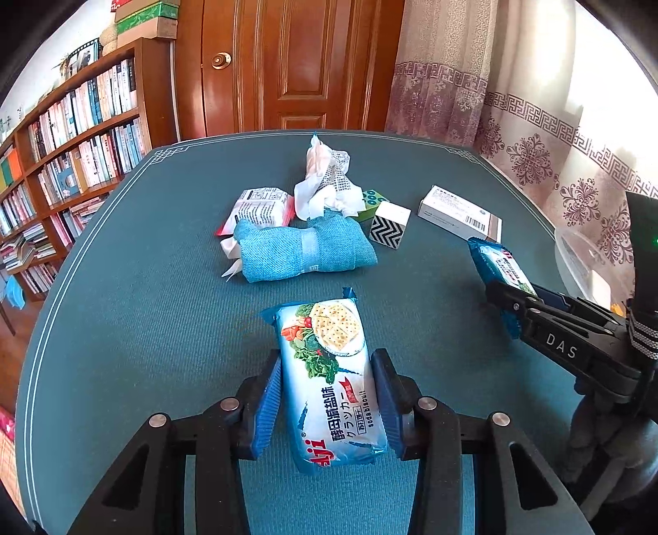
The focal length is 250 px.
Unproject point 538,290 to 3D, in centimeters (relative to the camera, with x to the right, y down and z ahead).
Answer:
(17.9, 0.1, 16.6)

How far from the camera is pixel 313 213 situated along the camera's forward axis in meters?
0.208

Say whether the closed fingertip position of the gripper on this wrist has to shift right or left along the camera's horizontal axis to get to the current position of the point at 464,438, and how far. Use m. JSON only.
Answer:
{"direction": "right", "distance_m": 0.043}

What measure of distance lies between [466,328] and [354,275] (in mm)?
104

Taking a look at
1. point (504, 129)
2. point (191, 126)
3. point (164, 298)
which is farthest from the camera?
point (191, 126)

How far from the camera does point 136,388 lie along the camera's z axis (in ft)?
0.424

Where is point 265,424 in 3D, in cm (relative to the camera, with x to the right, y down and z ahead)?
(-2.3, 4.7, 7.7)

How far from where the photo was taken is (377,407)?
0.099m

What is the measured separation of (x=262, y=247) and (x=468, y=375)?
172 mm

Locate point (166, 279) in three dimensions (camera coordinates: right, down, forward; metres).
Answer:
(-0.145, -0.009, 0.190)

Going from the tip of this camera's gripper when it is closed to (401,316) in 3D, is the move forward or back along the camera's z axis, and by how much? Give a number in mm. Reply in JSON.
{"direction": "forward", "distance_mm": 57}

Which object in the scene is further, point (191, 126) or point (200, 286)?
point (191, 126)

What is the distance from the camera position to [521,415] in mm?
136

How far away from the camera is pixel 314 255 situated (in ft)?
0.609

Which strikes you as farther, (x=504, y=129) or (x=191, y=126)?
(x=191, y=126)

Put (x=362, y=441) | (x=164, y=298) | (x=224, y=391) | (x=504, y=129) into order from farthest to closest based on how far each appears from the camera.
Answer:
(x=504, y=129) → (x=164, y=298) → (x=224, y=391) → (x=362, y=441)

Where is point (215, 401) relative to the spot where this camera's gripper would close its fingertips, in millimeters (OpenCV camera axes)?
(-72, 35, 5)

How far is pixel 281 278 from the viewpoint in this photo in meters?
0.189

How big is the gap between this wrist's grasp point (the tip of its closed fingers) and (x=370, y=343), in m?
0.049

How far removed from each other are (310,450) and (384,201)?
216 millimetres

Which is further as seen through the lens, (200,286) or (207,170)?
(207,170)

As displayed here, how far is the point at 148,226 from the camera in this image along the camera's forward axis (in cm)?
23.2

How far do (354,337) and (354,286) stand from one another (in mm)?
88

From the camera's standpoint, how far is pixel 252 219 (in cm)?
21.5

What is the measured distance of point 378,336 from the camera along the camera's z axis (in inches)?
6.90

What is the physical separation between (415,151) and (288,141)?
9.63 inches

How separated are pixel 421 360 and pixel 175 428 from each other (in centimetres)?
15.4
